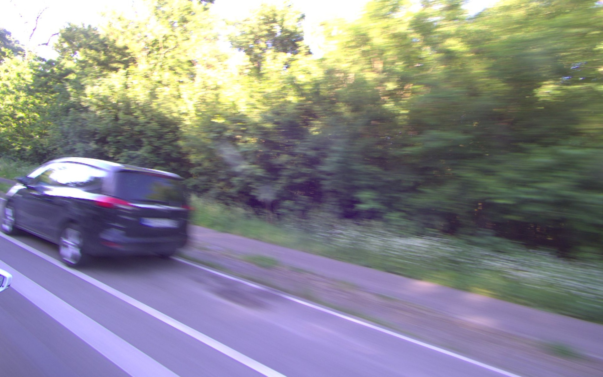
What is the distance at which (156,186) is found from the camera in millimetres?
5070

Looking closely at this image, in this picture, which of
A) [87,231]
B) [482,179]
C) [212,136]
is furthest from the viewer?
[212,136]

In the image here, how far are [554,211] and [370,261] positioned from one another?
13.9 feet

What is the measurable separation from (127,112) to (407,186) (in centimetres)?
1504

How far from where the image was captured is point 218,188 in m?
15.4

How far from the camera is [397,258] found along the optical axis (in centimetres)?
838

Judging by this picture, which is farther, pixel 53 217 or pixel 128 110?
pixel 128 110

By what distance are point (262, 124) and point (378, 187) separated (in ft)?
20.3

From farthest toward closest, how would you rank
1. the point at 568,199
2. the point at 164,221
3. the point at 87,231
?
the point at 568,199
the point at 164,221
the point at 87,231

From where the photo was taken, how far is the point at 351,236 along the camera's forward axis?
8.99 meters

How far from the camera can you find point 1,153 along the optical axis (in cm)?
2982

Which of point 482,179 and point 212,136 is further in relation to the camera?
point 212,136

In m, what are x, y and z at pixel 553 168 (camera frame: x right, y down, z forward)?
(5.78, -0.63, 7.14)

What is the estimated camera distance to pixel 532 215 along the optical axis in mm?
7525

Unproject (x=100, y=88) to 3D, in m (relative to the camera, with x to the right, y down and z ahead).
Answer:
(-11.06, -5.72, 16.94)

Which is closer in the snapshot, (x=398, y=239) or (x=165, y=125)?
(x=398, y=239)

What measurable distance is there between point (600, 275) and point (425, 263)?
3.55 m

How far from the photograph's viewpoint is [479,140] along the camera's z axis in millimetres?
8884

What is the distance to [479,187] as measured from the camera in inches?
319

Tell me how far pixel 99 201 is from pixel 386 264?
6635 millimetres

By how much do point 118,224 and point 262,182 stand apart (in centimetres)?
776

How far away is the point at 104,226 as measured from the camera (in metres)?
4.41

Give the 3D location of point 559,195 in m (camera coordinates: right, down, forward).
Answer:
(5.45, -0.02, 6.58)
